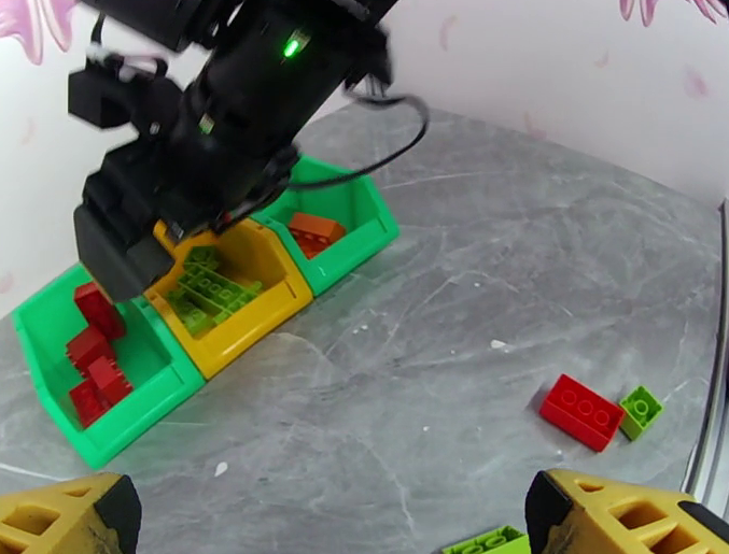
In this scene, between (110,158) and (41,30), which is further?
(41,30)

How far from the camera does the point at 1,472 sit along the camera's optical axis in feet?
0.93

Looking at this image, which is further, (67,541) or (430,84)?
(430,84)

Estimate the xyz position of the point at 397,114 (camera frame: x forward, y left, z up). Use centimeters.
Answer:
(77.4, -6.3, 29.1)

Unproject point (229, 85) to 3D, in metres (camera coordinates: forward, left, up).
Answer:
(0.161, 0.052, 0.076)

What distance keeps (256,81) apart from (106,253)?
0.397 feet

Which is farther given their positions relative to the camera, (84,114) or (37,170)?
(37,170)

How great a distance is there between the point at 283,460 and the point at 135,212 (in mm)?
210

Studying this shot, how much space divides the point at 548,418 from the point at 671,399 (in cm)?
12.8

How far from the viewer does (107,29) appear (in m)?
0.46

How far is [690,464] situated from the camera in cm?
26.2

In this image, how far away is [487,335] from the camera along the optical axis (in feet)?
1.27

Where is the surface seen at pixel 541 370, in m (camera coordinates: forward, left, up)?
(0.354, -0.150, -0.078)

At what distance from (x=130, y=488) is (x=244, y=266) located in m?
0.37

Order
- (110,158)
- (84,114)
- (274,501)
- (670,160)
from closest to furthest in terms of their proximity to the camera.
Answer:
1. (110,158)
2. (84,114)
3. (274,501)
4. (670,160)

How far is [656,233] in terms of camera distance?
0.48 meters

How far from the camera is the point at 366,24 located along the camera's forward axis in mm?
138

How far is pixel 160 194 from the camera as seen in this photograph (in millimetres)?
202

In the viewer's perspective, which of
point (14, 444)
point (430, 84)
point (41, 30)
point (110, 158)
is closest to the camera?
point (110, 158)

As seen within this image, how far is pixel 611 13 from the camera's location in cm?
52.5

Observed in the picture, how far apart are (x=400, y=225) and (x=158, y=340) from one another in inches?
11.69

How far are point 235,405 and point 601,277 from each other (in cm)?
38.2

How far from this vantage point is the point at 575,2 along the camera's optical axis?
553mm
